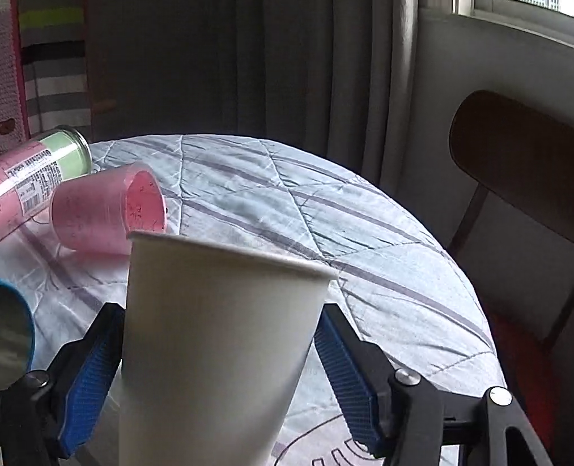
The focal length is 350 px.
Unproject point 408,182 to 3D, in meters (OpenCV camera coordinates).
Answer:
(0.294, -0.117, 0.795)

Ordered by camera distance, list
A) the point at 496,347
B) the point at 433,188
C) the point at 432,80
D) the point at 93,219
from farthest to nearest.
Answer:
the point at 433,188 > the point at 432,80 > the point at 496,347 > the point at 93,219

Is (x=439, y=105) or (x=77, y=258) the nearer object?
(x=77, y=258)

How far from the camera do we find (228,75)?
109.8cm

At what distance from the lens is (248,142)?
1.353ft

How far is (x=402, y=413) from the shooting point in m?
0.069

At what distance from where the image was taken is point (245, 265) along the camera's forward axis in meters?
0.082

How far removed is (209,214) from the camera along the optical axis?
0.277 m

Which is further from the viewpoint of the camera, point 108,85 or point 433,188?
point 108,85

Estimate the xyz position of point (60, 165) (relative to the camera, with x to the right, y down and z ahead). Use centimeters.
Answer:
(-20.1, -6.1, 26.3)

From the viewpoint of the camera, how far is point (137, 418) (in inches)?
3.22

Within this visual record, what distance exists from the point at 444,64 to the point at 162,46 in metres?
0.938

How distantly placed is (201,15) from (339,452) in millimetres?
1333

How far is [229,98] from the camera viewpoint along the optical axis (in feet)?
3.750

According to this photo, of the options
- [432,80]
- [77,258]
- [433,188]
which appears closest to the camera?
[77,258]

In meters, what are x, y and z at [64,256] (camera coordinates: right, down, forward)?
(-0.161, 0.019, 0.217)

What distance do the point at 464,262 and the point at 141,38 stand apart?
1.188 m

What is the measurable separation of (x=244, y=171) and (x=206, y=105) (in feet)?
3.482

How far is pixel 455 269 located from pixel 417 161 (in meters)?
0.573

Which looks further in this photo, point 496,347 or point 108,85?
point 108,85

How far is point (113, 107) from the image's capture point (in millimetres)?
924

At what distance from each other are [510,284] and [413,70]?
1.617ft

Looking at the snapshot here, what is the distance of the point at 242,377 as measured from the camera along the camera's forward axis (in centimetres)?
8.3
